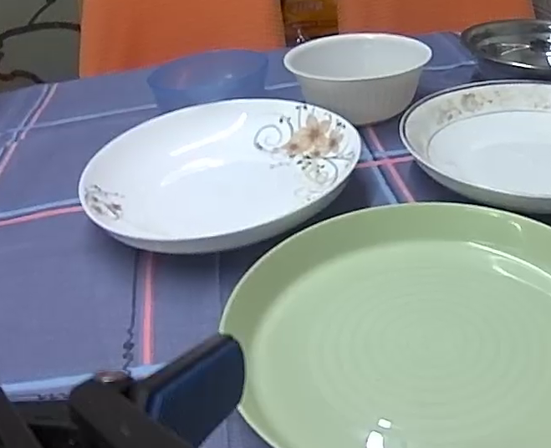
Input: Check: the surface at <150, 173> nearer than 0.3 m to camera? Answer yes or no.
Output: no
Input: Give the pixel coordinates of the green plate. If something is missing from the image, reply "None".
Output: <433, 346>
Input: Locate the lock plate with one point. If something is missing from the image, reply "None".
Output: None
Input: Locate the steel dish with one point. If something is missing from the image, reply "None".
Output: <542, 47>
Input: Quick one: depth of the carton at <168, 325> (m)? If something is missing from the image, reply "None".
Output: None
Input: Give me the depth of the white floral plate at <220, 175>. Give it in m. If something is missing from the image, reply "None".
Output: 0.420 m
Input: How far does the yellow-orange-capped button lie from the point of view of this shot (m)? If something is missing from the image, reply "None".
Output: None
